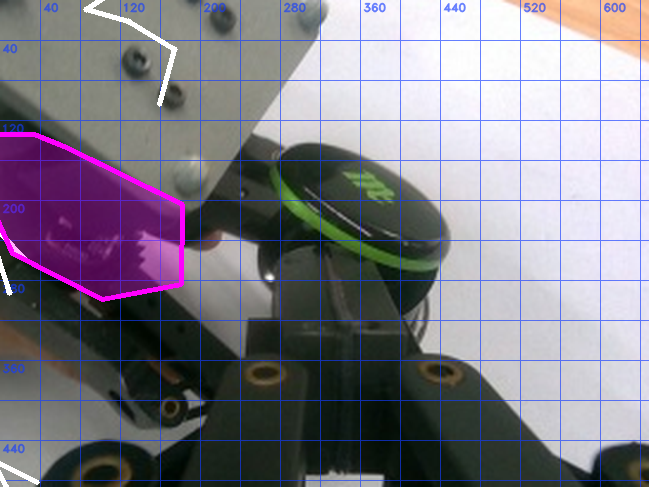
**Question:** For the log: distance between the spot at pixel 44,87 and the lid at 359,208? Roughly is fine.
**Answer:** 9 centimetres

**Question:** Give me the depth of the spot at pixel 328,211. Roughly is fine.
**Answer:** 13 centimetres

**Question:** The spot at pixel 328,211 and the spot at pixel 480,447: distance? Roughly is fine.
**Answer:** 7 centimetres

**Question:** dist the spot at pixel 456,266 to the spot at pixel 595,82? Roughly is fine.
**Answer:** 14 centimetres

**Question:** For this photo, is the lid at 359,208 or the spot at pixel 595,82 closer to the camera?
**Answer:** the lid at 359,208

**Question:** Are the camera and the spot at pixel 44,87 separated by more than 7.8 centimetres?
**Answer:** no

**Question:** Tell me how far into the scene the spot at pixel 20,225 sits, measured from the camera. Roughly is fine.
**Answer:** 9 centimetres

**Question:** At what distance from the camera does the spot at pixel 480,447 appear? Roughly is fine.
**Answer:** 7 centimetres

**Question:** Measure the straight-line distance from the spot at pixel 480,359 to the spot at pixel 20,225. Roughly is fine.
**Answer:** 18 centimetres

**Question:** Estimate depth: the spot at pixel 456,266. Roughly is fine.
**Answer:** 24 centimetres

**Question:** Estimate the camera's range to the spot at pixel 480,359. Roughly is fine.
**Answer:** 21 centimetres

